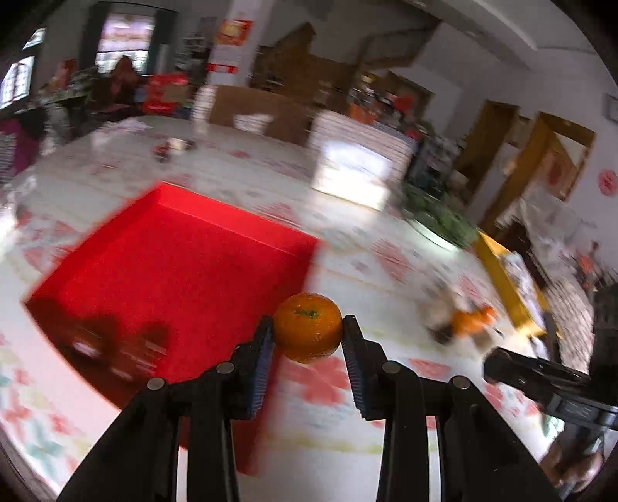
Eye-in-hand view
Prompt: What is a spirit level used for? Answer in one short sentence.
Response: A spirit level is used to check whether a surface is perfectly horizontal or vertical.

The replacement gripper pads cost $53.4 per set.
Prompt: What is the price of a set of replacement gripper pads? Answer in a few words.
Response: $53.4 per set

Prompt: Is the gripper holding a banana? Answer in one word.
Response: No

Prompt: The orange mandarin seen at [308, 327] — depth (cm)?
Response: 10.5

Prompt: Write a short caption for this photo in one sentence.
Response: A black gripper holds a small orange fruit above a table with a red box on it.

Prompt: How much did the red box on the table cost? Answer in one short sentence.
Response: I can't tell what the red box cost from the photo.

